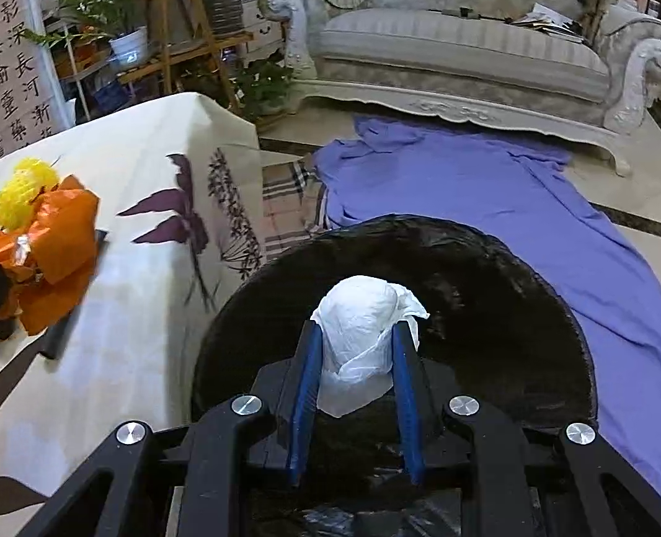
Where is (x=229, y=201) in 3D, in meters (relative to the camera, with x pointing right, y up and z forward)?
(-0.114, 0.074, 0.415)

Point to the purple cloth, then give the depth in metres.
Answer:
[574, 211], 1.117 metres

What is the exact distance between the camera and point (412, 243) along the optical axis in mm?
317

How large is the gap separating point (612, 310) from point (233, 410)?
1.096m

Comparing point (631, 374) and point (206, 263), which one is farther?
point (631, 374)

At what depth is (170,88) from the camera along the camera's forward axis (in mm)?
1235

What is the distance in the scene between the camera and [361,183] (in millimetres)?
1307

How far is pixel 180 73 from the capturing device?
131.4 centimetres

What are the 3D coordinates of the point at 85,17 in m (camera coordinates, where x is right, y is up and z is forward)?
(-0.942, 0.901, 0.976)

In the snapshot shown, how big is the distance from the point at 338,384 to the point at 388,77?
163.2 centimetres

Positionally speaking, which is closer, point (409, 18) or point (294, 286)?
point (294, 286)

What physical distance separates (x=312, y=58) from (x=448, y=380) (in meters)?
1.777

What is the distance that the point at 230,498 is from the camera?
54 millimetres

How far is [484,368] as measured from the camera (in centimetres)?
31.4

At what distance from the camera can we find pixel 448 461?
6.5cm

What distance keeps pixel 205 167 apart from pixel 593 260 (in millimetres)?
1107

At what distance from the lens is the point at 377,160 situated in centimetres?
140.6

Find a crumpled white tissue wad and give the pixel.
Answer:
[366,343]

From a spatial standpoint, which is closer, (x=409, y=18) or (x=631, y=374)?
(x=631, y=374)

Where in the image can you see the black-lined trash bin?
(512, 286)
